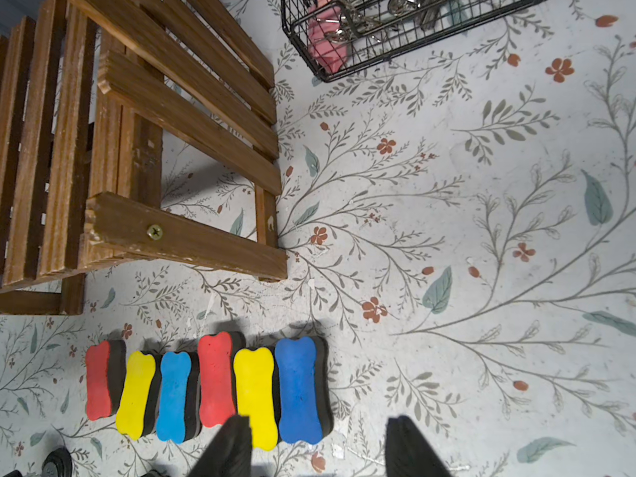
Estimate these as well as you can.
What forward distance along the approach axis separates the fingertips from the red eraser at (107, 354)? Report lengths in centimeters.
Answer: about 19.9 centimeters
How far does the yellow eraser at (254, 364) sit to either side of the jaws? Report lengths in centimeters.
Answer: 5.6 centimeters to the left
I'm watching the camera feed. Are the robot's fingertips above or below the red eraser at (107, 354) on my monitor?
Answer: below
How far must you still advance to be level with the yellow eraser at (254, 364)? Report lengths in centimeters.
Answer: about 14.1 centimeters
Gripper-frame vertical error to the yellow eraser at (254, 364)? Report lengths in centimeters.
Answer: 12.0 centimeters down
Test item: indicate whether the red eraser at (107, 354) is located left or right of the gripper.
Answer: left
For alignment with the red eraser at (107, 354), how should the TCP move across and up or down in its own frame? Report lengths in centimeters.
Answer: 22.3 centimeters to the left; 16.6 centimeters down
